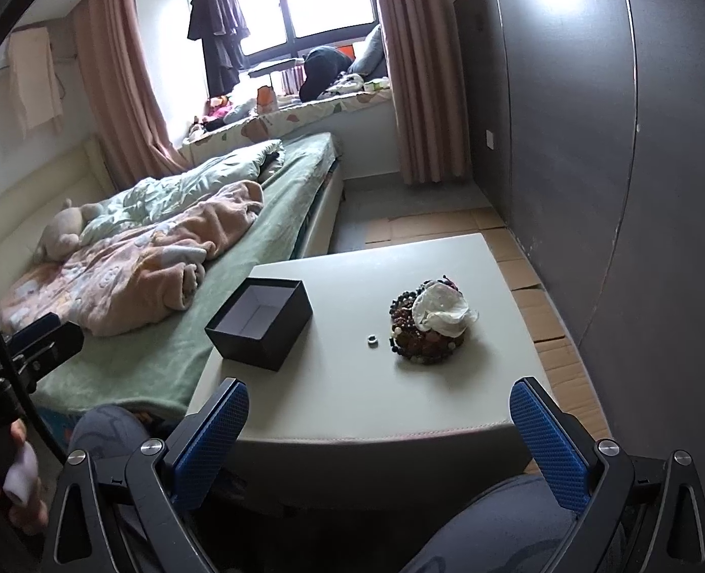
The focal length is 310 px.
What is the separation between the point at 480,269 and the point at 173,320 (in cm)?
55.2

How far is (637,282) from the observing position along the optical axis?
0.45m

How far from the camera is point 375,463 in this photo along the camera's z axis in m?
0.31

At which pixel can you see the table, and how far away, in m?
(353, 399), 0.328 m

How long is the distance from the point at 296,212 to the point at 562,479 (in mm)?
951

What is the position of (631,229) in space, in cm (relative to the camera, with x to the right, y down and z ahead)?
(57.4, -12.4, 44.7)

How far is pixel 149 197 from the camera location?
113.8 cm

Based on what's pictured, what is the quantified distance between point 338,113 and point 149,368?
1.75m

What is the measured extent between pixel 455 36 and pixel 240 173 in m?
1.42

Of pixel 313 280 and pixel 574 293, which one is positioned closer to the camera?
pixel 313 280

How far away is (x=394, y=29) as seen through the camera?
1.23 meters

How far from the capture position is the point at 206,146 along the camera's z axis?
1854mm

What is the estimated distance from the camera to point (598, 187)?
0.55 m

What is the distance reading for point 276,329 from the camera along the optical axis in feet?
1.24

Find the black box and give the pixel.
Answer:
(259, 323)

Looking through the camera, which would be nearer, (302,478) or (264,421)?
(264,421)

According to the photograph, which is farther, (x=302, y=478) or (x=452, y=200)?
(x=452, y=200)

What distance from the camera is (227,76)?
6.135ft

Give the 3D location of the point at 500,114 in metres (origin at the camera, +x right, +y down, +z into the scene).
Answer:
(0.622, -0.751, 1.092)
